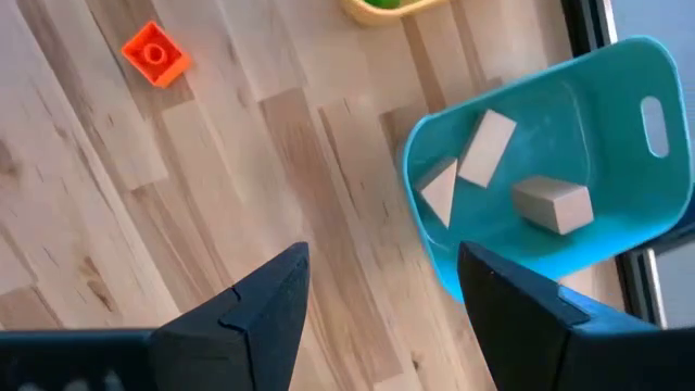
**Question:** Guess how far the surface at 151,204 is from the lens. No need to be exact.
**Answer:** Around 11 in.

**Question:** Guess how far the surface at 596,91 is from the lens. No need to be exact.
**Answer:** Around 12 in.

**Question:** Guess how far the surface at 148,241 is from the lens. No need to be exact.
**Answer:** Around 12 in.

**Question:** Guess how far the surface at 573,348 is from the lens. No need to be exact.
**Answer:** Around 2 in.

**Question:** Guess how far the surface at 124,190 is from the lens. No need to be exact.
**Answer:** Around 11 in.

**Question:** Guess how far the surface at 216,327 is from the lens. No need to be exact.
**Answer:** Around 2 in.

